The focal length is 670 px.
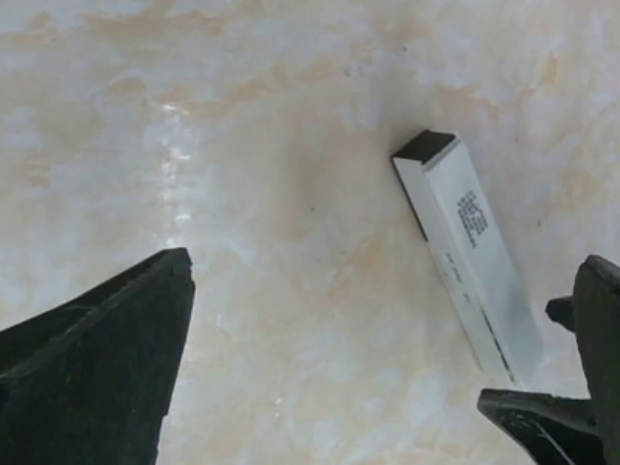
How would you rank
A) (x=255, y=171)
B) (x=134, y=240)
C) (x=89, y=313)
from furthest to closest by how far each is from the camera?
(x=255, y=171), (x=134, y=240), (x=89, y=313)

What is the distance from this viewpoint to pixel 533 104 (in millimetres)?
374

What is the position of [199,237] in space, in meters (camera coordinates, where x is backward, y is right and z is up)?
(-0.278, -0.044, -0.001)

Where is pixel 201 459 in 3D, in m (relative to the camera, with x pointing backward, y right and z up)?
(-0.298, -0.045, -0.096)

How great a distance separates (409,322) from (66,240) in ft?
0.58

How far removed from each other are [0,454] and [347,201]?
0.795 feet

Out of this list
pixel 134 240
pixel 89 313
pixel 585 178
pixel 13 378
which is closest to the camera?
pixel 13 378

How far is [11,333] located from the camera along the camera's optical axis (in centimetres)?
10.3

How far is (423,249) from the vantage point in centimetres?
34.7

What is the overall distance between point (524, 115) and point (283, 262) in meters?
0.17

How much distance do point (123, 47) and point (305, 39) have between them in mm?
78

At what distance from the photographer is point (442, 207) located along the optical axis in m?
0.32

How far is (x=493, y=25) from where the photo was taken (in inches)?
13.58

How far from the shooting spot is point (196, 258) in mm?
279

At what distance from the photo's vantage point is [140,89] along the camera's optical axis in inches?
9.98

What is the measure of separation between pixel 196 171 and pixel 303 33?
0.08m

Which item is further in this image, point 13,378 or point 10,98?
point 10,98

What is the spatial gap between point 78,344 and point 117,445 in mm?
24

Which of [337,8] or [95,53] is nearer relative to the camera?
[95,53]

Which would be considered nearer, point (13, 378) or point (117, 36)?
point (13, 378)

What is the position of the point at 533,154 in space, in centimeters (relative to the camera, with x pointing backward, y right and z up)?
(-38.1, 13.2, 4.6)

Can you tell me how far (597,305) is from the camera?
12.8cm

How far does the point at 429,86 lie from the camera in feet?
1.08
